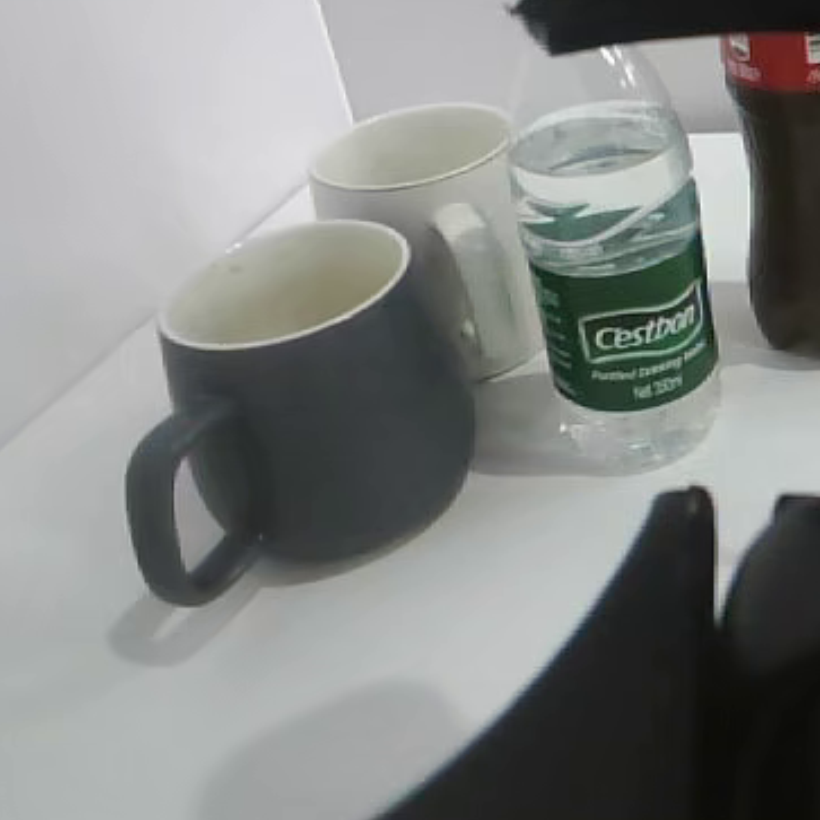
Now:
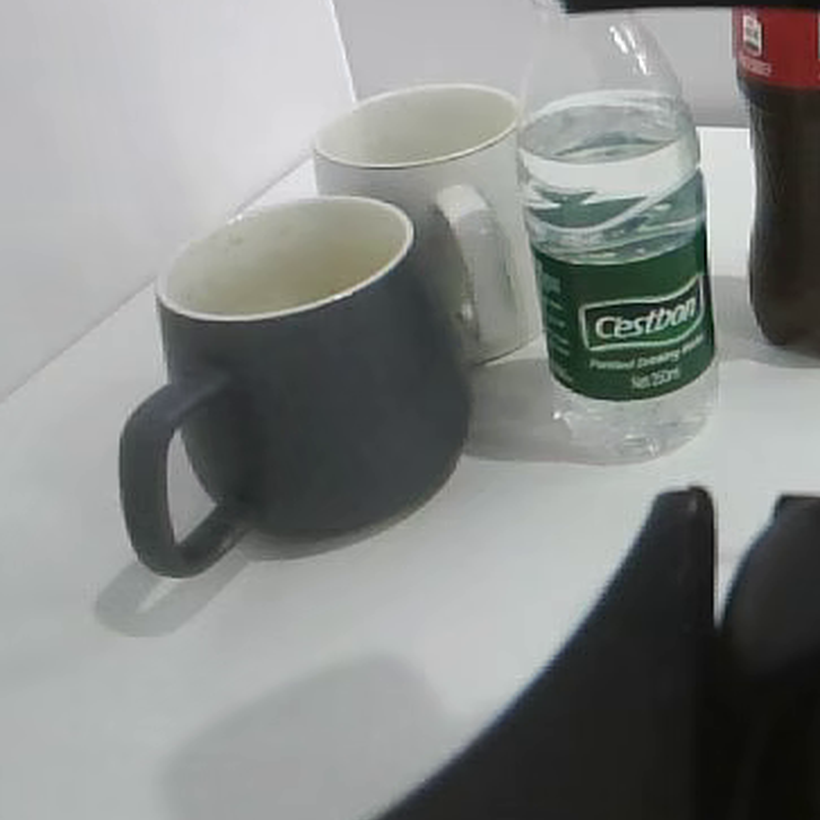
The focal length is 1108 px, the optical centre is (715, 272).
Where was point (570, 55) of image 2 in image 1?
[558, 69]
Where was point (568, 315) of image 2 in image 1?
[567, 328]
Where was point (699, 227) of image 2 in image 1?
[694, 234]
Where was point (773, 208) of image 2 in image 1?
[769, 212]
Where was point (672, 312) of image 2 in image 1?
[671, 321]
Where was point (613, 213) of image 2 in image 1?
[608, 224]
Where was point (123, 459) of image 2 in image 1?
[129, 492]
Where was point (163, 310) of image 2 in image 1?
[165, 342]
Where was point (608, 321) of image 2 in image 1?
[608, 333]
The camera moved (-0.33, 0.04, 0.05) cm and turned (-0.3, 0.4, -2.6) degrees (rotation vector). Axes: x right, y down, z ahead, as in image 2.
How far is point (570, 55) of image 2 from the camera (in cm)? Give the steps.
In image 1: (558, 69)
Lens distortion: small
With the camera's turn undone = (558, 69) rotated by (0.3, -0.4, 2.6) degrees = (559, 56)
Disparity in x = 559 - 570 = -11 px
Pixels from centre = 559 - 715 = -156 px
Depth = (focal length * move right - pixels from centre * move ahead) / disparity = (1108 * (-0.33) - (-156) * 0.05) / (-11) = (-365.64 - (-7.8)) / (-11) = -357.84 / (-11) = 32.5 cm
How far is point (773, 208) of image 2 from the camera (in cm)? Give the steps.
In image 1: (769, 212)
Lens distortion: small
With the camera's turn undone = (769, 212) rotated by (0.3, -0.4, 2.6) degrees = (764, 209)
Disparity in x = 764 - 773 = -9 px, too small to triangulate
Estimated depth ~ 41.3 cm
